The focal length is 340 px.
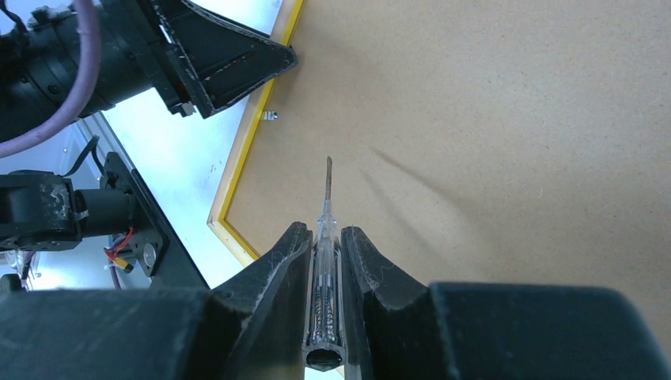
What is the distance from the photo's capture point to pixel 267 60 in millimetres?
255

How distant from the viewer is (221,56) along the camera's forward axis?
235mm

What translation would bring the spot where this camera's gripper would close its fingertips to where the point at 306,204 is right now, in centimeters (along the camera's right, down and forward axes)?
(-1.8, -0.6, 12.9)

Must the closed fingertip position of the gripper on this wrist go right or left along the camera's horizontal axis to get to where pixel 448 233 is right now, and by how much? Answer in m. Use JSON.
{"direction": "right", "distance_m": 0.073}

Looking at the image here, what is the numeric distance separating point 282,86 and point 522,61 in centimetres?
18.3

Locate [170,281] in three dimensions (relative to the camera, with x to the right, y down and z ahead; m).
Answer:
(-0.201, 0.114, 0.423)

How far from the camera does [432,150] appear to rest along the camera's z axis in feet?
0.701

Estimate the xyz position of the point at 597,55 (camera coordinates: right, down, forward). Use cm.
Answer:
(12.7, -6.5, 16.3)

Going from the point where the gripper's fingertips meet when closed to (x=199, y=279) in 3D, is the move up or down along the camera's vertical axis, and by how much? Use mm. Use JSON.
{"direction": "down", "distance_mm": 83}

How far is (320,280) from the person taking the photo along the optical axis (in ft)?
0.365

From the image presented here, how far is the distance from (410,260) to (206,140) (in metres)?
0.258

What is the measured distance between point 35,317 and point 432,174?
0.205m

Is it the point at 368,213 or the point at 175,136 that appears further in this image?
the point at 175,136

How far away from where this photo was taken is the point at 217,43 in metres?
0.230

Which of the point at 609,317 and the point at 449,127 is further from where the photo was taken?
the point at 449,127

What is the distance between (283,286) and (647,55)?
0.617ft

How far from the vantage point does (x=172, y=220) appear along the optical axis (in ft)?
1.373

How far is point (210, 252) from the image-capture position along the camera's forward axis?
14.68 inches

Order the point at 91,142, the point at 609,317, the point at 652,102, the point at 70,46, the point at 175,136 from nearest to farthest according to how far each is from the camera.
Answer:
the point at 609,317 < the point at 652,102 < the point at 70,46 < the point at 175,136 < the point at 91,142

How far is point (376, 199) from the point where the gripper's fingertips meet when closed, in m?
0.096

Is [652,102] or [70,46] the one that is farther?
[70,46]

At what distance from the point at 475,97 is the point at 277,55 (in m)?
0.146

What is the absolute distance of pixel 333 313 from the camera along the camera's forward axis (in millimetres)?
98

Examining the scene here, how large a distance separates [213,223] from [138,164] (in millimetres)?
187

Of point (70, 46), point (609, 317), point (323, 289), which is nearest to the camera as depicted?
point (609, 317)

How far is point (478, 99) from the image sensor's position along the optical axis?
0.644 feet

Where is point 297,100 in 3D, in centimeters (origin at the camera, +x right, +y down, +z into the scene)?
(-2.9, -7.3, 28.2)
